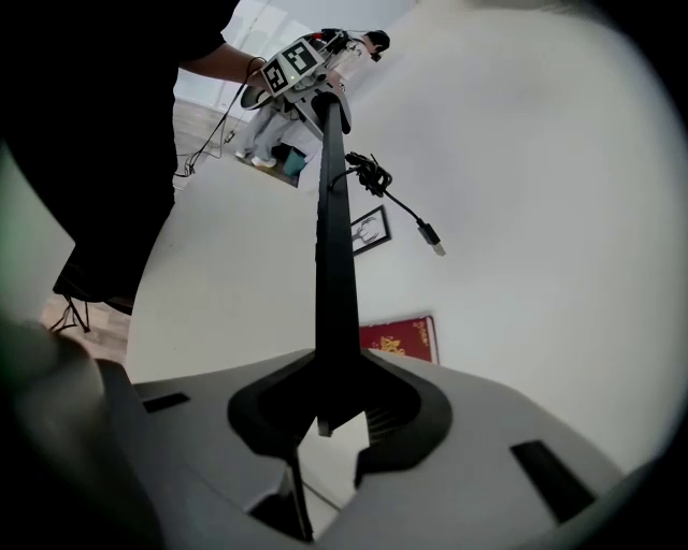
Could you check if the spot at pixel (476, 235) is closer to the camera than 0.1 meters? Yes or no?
No
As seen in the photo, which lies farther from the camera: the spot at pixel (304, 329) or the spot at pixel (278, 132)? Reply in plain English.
The spot at pixel (278, 132) is the farther one.
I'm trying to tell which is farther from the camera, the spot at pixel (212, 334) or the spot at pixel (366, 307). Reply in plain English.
That's the spot at pixel (366, 307).
